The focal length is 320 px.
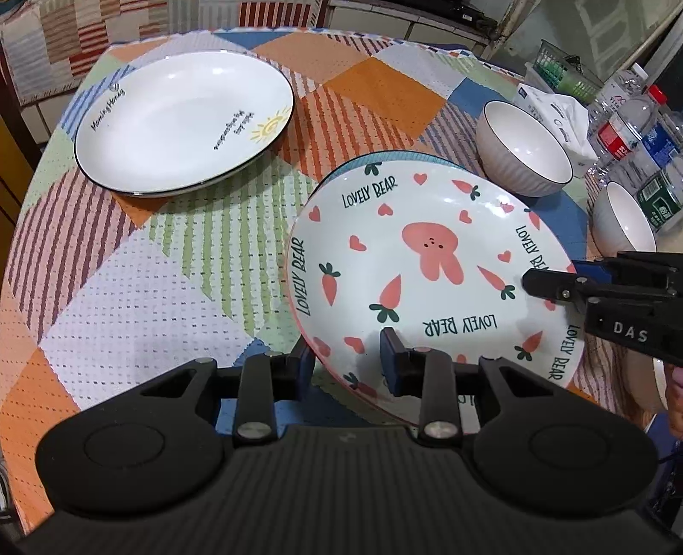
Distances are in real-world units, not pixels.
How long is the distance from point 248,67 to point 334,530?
346mm

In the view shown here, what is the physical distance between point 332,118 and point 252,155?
0.121 m

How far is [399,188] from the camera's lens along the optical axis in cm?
22.1

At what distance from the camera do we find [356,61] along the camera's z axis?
0.366 m

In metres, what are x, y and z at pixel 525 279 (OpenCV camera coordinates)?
(0.124, 0.011, 0.194)

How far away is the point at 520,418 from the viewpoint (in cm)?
5.7

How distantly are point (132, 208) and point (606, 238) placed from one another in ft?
1.586

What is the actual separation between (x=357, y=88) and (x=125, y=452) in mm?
381

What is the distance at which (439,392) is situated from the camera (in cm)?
7.6

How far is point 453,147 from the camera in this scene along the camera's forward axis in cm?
32.1

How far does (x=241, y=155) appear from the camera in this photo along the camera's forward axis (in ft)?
0.763

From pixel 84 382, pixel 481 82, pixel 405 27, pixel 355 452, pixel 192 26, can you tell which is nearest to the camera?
pixel 355 452

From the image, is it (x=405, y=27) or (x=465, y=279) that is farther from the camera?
(x=405, y=27)

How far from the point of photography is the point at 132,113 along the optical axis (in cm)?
23.5

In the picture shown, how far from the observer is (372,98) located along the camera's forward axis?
0.329 metres

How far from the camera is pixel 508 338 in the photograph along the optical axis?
0.582ft

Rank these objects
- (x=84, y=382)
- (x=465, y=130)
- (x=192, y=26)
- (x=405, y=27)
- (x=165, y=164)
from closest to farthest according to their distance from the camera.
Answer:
1. (x=84, y=382)
2. (x=165, y=164)
3. (x=465, y=130)
4. (x=192, y=26)
5. (x=405, y=27)

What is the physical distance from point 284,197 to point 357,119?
131mm

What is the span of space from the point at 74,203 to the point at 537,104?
0.562m

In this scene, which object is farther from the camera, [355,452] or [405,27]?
[405,27]

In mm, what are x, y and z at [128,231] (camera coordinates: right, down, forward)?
(-161, -24, 198)

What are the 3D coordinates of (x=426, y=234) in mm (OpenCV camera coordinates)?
(56, -20, 214)

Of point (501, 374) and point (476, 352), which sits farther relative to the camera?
point (476, 352)
